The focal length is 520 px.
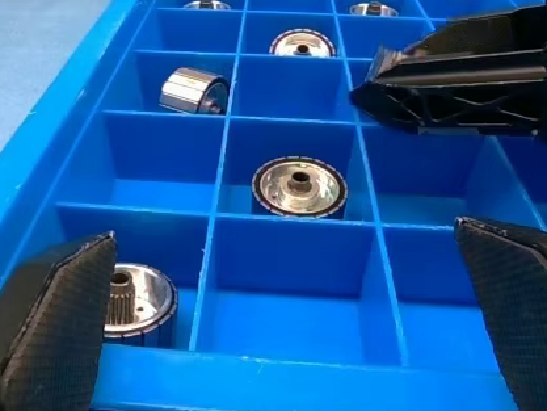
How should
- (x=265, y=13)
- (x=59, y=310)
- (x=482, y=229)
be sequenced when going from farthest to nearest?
(x=265, y=13)
(x=482, y=229)
(x=59, y=310)

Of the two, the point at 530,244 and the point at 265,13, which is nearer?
the point at 530,244

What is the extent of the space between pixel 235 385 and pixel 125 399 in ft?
0.063

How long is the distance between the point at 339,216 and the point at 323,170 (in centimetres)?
1.9

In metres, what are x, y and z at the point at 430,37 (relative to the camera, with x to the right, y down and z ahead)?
(0.062, -0.067, 0.207)

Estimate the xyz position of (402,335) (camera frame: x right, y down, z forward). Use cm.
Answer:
(3.0, 3.0, 12.6)

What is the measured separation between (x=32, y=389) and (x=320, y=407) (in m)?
0.049

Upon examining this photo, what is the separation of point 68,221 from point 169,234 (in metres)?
0.030

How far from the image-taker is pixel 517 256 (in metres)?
0.086

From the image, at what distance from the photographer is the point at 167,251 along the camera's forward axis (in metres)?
0.161

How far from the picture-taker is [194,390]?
9.3 cm

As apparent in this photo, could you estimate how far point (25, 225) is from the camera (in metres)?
0.131

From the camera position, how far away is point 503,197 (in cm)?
17.7

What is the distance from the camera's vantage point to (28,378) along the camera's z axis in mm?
65

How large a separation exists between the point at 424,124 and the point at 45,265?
14.0 cm

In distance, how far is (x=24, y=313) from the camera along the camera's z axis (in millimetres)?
68

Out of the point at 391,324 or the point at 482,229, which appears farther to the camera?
the point at 391,324

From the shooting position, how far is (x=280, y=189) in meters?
0.180

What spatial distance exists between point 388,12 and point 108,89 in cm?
18.7

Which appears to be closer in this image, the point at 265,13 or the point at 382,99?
the point at 382,99

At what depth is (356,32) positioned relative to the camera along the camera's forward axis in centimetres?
27.3

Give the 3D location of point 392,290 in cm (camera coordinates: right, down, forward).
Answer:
(3.0, 2.2, 13.8)

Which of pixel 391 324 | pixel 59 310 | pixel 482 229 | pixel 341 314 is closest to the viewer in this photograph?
pixel 59 310
